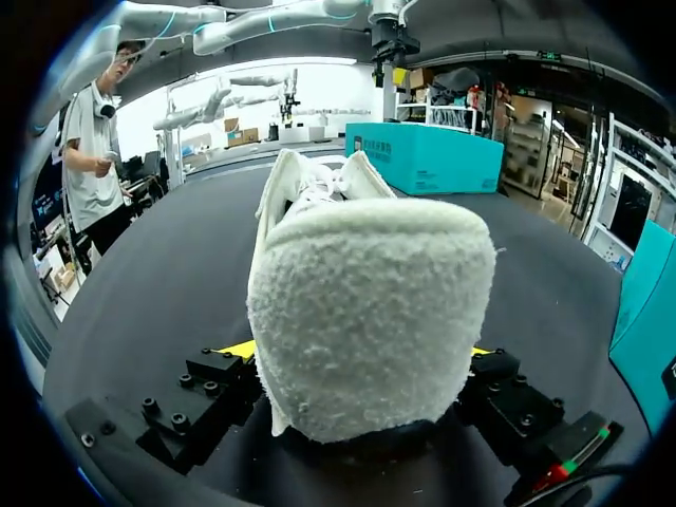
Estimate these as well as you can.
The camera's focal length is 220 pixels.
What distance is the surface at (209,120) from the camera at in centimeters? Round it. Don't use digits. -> one hundred seventeen centimetres
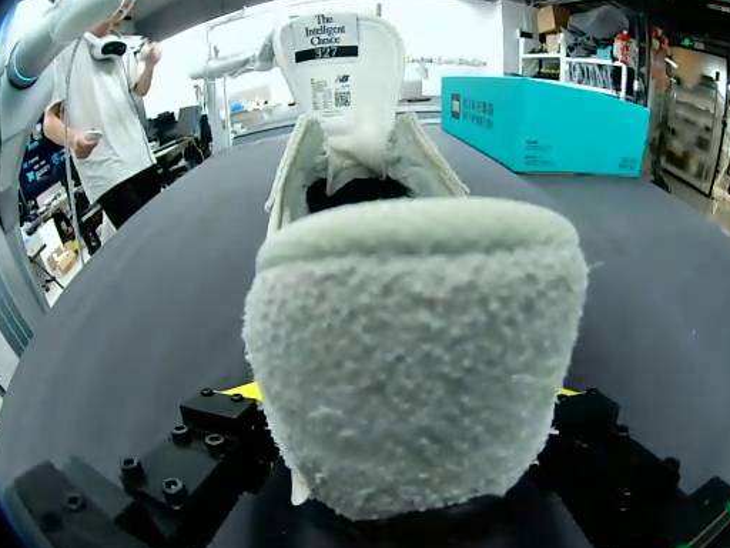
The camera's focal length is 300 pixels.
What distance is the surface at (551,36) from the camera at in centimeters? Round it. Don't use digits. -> two hundred sixty-five centimetres
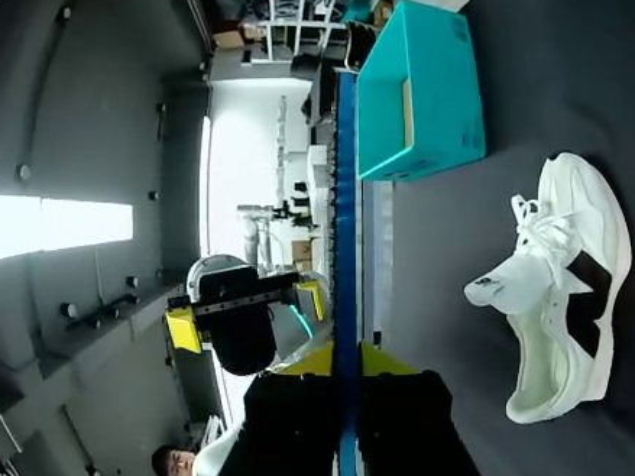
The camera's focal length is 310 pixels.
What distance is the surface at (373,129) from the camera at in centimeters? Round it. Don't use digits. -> seventy-eight centimetres
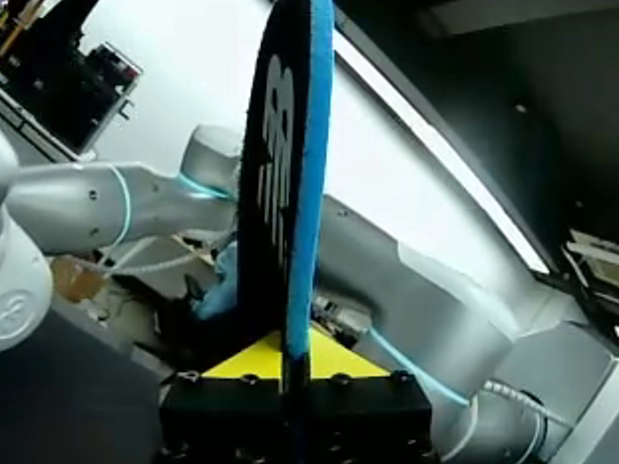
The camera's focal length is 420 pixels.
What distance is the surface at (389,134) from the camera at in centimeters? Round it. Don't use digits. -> three hundred fifty centimetres
